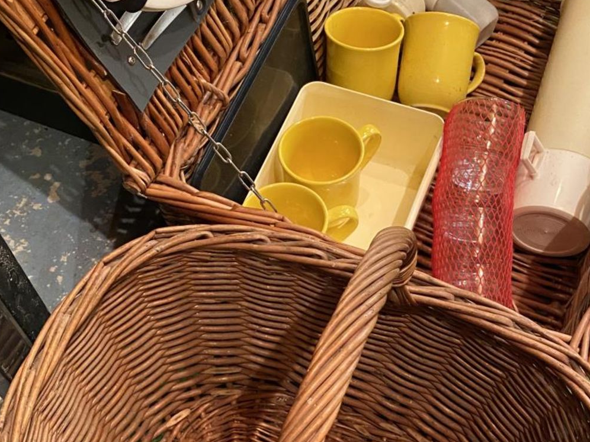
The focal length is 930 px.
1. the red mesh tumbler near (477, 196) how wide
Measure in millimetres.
About 66 millimeters.
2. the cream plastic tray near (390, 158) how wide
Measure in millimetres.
About 134 millimeters.
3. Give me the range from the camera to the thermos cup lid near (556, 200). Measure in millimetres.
About 770 millimeters.
